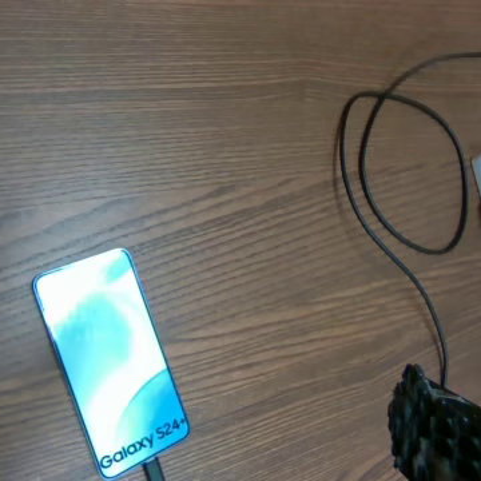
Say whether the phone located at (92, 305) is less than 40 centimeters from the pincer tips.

yes

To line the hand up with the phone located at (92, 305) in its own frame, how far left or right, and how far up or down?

7.5 centimeters left, 11.3 centimeters down

